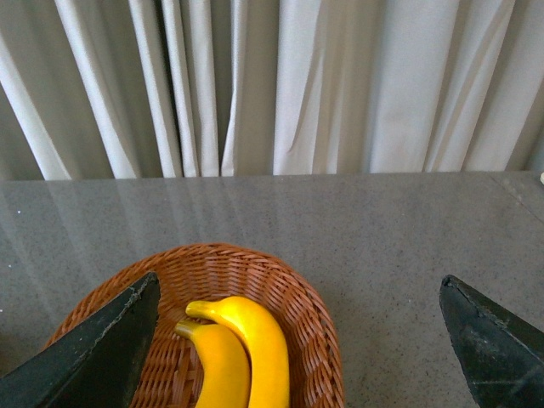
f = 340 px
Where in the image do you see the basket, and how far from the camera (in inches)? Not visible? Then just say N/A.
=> <280, 281>, 13 in
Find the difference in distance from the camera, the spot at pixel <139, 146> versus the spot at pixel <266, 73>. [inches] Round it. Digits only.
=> 3
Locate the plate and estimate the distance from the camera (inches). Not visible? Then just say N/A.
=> N/A
